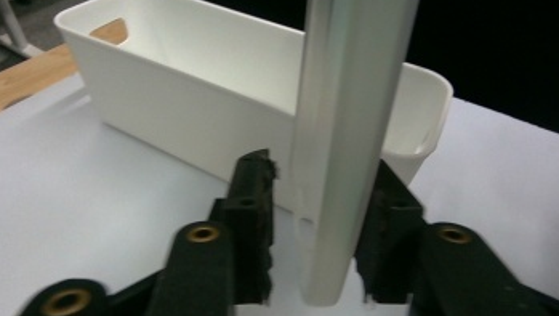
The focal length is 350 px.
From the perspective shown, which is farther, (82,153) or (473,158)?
(473,158)

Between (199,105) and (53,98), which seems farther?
(53,98)

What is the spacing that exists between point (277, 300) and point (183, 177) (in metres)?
0.124

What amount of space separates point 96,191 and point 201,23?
16.4cm

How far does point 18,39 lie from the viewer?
4.757 ft

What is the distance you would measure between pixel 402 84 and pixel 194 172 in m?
0.173

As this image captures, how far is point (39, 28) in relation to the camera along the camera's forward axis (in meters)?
1.680

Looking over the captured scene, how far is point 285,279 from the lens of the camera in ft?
0.742

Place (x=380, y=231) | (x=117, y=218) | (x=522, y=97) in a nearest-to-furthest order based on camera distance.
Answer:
(x=380, y=231) → (x=117, y=218) → (x=522, y=97)

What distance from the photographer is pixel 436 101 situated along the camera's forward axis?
23.5cm

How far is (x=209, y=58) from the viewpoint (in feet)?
1.051

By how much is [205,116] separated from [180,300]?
0.188 metres

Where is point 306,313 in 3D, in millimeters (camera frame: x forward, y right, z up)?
(212, 17, -96)

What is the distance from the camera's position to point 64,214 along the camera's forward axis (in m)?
0.246

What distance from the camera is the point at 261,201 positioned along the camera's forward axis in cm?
8.0

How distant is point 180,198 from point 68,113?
15.3 centimetres

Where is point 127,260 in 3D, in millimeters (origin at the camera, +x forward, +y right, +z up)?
(225, -100, -68)

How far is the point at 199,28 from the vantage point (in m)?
0.306

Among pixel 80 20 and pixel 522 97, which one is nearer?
pixel 80 20

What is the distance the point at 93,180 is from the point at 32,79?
0.689 feet

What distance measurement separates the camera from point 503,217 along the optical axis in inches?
11.00

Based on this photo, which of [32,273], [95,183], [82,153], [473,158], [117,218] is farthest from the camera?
[473,158]

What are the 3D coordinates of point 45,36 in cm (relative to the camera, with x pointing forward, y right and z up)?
(163.2, -110.3, 57.3)
